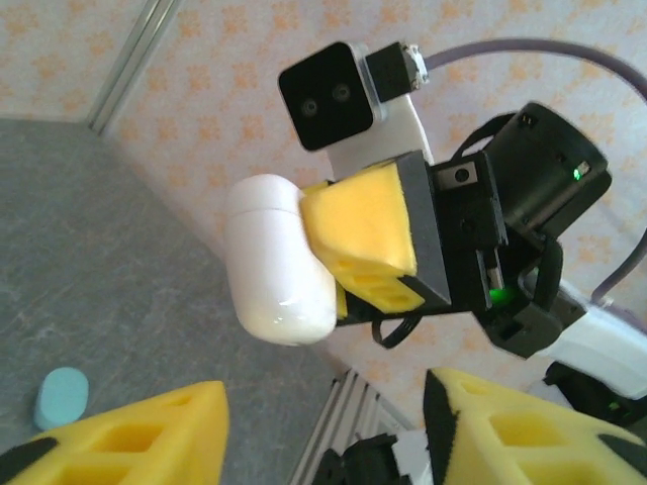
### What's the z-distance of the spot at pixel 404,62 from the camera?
The spot at pixel 404,62 sits about 174 millimeters away.

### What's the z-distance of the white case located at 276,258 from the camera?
The white case located at 276,258 sits about 93 millimeters away.

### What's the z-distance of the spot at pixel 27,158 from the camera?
The spot at pixel 27,158 sits about 616 millimeters away.

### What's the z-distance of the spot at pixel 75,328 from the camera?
The spot at pixel 75,328 sits about 469 millimeters away.

